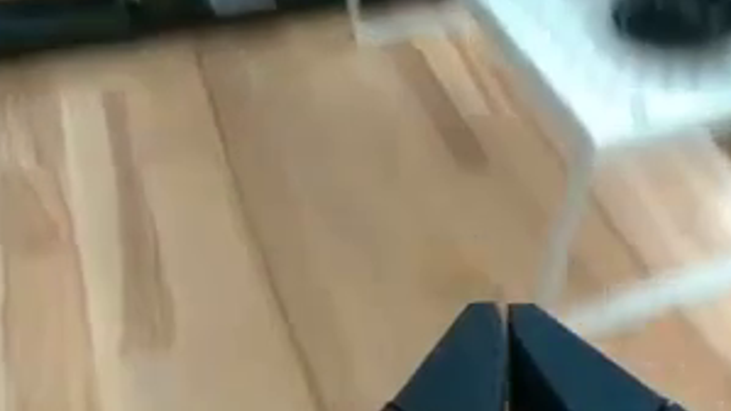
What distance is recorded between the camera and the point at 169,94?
583 mm

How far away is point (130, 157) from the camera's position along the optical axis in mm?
537

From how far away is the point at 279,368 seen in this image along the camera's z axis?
423mm

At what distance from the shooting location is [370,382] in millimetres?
417

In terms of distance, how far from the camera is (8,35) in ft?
1.936

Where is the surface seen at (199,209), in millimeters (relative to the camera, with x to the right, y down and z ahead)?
(-101, 2, 505)

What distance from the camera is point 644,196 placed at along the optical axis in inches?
20.27

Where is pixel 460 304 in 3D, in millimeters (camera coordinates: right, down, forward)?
(56, 57, 453)

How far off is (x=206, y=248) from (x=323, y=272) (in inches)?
2.84

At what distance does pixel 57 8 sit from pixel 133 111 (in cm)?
12.4

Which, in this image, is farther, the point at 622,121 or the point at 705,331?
the point at 705,331

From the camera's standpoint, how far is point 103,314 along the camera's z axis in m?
0.448

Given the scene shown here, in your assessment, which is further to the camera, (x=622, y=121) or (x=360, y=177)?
(x=360, y=177)

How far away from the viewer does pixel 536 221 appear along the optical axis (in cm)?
49.8

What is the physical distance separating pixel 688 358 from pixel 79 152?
399 mm

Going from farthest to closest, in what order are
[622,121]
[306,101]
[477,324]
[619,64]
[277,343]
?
1. [306,101]
2. [277,343]
3. [619,64]
4. [622,121]
5. [477,324]

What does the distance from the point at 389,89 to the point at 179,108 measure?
15.0cm

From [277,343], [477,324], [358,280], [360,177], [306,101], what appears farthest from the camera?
[306,101]

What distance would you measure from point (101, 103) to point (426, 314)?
0.285m

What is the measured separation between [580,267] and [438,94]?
0.602 ft

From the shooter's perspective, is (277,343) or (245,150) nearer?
(277,343)

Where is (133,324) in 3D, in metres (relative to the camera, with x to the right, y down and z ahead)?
(-0.124, 0.064, 0.444)

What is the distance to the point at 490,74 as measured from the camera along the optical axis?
0.607 meters
